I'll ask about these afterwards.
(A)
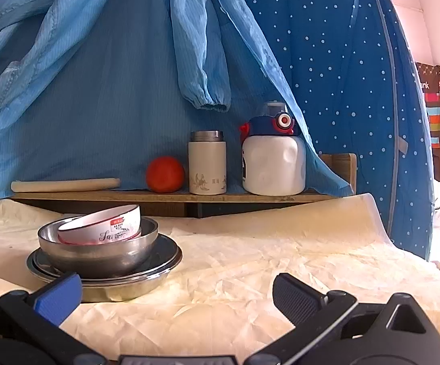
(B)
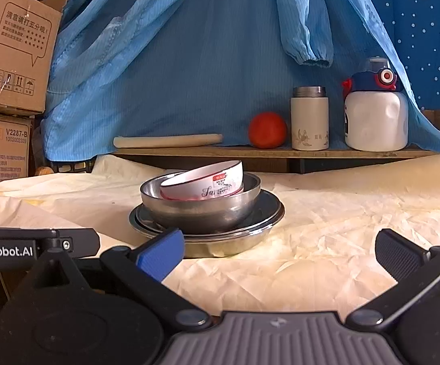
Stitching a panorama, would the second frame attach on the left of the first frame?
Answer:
Yes.
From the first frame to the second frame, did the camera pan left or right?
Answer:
Left.
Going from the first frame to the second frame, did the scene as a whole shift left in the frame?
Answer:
No.
